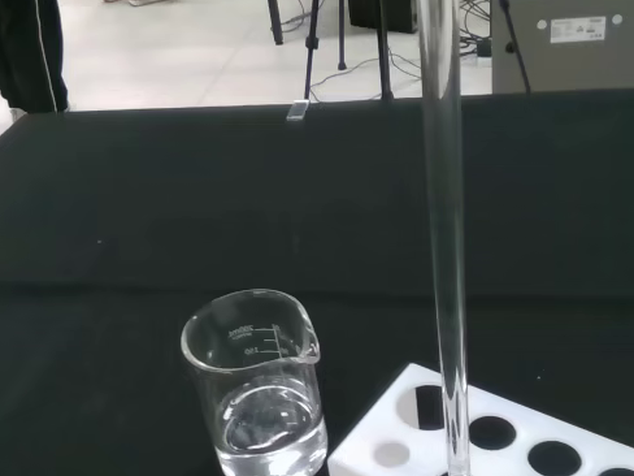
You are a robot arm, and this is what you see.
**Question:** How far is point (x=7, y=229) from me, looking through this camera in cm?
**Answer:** 73.8

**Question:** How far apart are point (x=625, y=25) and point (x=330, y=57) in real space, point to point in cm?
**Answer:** 117.4

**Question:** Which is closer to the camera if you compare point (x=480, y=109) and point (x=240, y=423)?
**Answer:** point (x=240, y=423)

